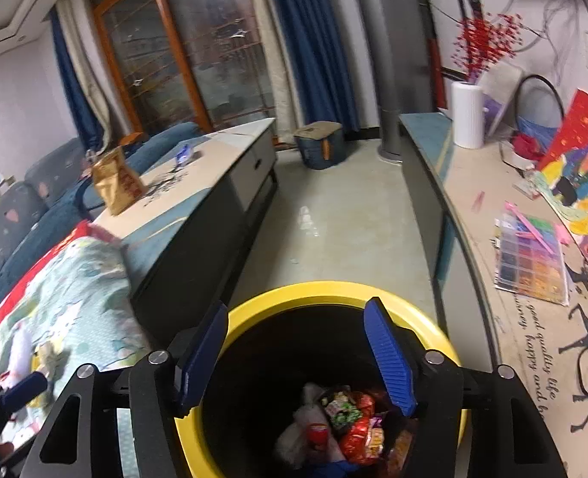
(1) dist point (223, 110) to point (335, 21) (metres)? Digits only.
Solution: 1.33
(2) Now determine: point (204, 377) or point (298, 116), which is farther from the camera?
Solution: point (298, 116)
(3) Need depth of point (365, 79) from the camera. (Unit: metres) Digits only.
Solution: 1.60
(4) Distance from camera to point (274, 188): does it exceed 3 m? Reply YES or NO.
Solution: NO
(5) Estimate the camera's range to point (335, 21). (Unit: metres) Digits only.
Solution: 1.30
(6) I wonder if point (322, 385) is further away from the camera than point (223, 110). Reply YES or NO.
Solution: NO
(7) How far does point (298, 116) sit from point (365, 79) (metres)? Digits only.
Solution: 0.57
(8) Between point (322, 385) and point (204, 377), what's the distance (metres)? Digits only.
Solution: 0.38
